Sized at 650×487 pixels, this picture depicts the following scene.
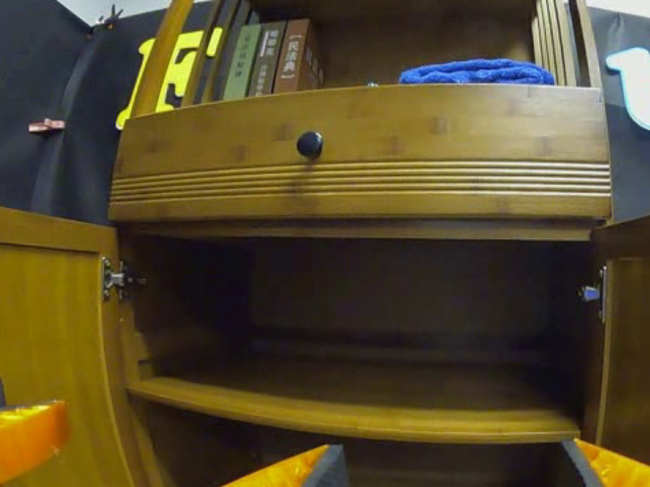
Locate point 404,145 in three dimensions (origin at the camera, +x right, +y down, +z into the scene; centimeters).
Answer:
(7.2, -10.6, 40.1)

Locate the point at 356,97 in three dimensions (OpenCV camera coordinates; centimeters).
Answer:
(2.6, -16.7, 42.4)

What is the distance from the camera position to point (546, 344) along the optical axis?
651mm

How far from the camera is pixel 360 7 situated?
0.792m

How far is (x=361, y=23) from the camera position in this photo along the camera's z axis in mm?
852

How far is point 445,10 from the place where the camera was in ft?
2.522

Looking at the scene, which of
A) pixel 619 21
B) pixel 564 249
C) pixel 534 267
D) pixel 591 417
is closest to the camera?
pixel 591 417

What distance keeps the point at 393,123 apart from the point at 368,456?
0.689 m

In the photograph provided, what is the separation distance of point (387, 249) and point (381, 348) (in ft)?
0.639

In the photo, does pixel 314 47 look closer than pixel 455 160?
No

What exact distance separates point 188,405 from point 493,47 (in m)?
0.898

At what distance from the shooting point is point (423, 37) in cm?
82.5

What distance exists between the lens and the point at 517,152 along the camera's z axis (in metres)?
0.368

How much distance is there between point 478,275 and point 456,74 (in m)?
0.388

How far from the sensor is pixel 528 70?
1.459 ft

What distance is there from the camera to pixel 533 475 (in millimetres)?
669

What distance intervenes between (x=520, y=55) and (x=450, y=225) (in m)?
0.629

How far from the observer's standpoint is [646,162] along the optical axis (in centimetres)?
87.6

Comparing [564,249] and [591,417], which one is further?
[564,249]

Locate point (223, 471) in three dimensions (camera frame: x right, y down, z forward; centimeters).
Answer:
(-21.0, 44.9, 67.9)

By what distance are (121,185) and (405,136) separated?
1.105 feet

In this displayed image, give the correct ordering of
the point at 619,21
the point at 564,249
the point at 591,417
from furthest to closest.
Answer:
the point at 619,21 → the point at 564,249 → the point at 591,417

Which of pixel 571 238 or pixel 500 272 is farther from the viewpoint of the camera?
pixel 500 272
